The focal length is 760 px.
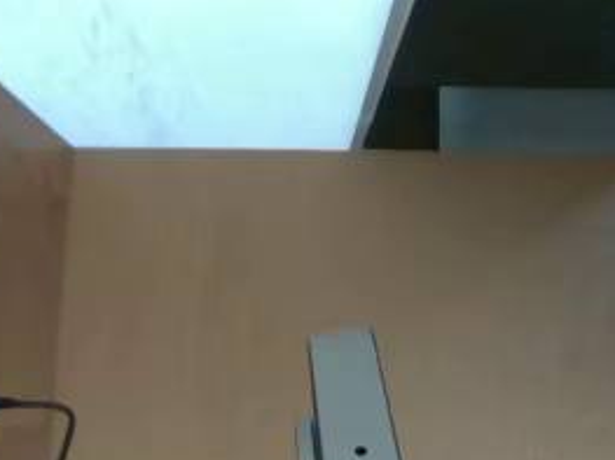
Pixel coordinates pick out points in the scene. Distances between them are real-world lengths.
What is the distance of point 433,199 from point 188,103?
340mm

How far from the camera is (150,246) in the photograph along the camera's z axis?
95.7 centimetres

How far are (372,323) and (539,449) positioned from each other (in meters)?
0.243

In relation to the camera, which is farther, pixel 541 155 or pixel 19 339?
pixel 541 155

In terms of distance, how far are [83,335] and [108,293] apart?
60 mm

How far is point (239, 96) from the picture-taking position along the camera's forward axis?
2.528 ft

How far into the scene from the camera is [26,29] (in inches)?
23.55

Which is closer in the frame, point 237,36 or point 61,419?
point 237,36

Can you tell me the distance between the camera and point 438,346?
92.7cm

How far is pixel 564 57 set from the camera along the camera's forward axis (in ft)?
2.662

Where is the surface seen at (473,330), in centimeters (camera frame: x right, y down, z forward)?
(20.1, 12.1, 92.8)

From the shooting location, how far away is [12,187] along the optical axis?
786 mm

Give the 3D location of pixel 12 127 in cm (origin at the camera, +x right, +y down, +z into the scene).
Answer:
(-30.5, -10.7, 78.1)

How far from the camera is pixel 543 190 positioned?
95.3 centimetres

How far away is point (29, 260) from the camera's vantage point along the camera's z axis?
0.841 meters

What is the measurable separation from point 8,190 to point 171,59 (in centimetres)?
24.0

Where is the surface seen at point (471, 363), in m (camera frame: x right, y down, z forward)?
(0.197, 0.160, 0.922)

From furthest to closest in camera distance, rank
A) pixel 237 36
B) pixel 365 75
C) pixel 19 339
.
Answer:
pixel 19 339
pixel 365 75
pixel 237 36

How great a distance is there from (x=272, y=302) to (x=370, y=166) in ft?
0.690

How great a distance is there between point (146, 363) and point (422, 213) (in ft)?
1.267

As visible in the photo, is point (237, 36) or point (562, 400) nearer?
point (237, 36)

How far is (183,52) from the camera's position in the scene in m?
0.645

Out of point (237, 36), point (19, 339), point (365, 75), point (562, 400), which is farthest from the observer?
point (562, 400)
